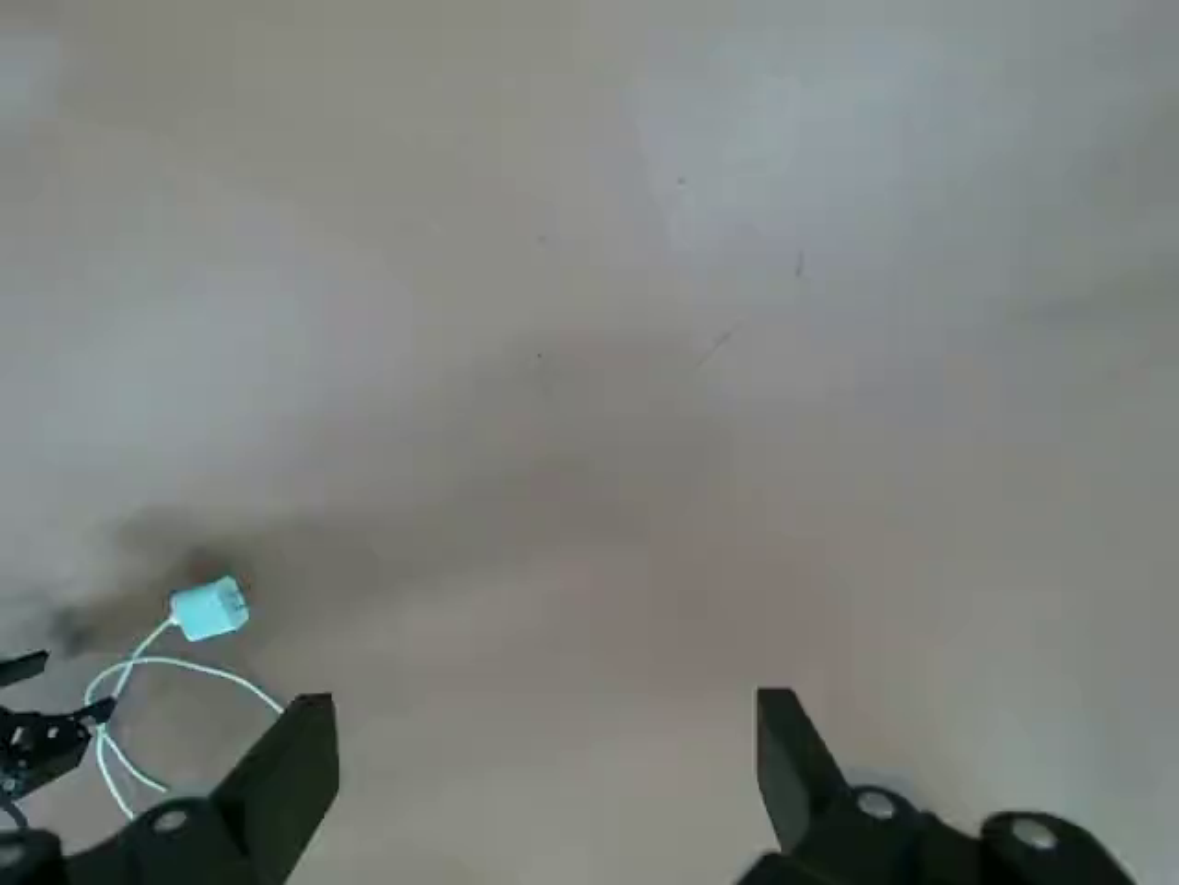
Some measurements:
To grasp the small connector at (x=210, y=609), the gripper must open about 0.055 m.
